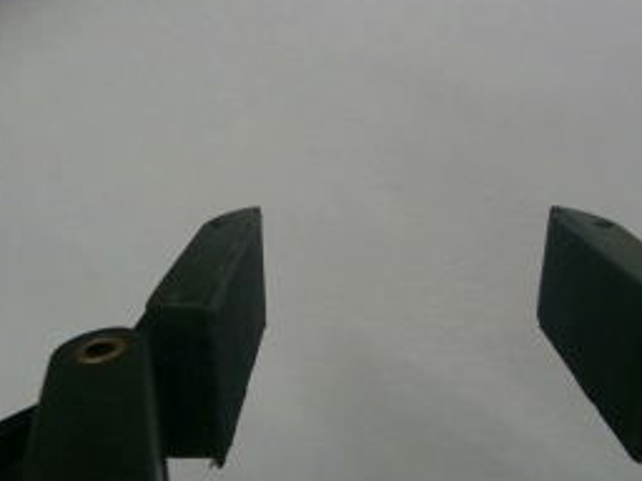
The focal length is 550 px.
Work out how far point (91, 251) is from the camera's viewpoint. 21.4 centimetres
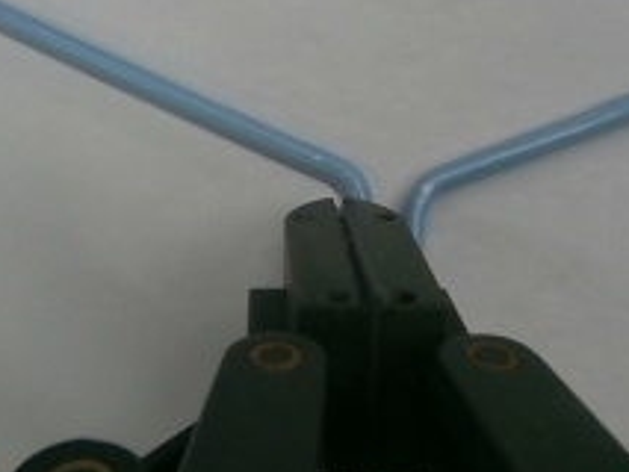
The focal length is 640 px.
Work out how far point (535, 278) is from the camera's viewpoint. 11.4 centimetres
